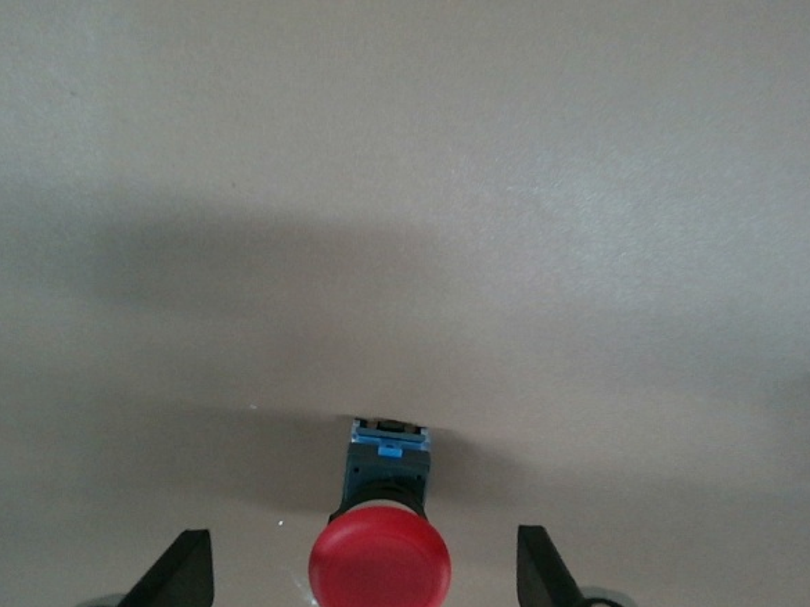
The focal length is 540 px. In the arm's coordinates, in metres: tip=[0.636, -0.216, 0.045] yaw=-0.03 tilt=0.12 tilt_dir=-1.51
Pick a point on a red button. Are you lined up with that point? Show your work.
Red button: pixel (378, 561)
Where the gripper would land: (366, 541)
Gap right in the picture: about 0.004 m
Gap up in the picture: about -0.001 m
Picture right, in the arm's axes = (cos(yaw), sin(yaw)) = (cos(-0.03), sin(-0.03)) = (1.000, -0.030)
Picture up, in the arm's axes = (-sin(yaw), cos(yaw)) = (0.030, 1.000)
Move = gap right * picture right + gap up * picture up = 0.004 * (1.000, -0.030) + (-0.001) * (0.030, 1.000) = (0.004, -0.001) m
New position = tip + move = (0.636, -0.216) + (0.004, -0.001) = (0.640, -0.217) m
Distance to move = sqrt(0.004^2 + (-0.001)^2) = 0.004 m
Lined up (within 0.02 m)? 0.004 < 0.02, so yes
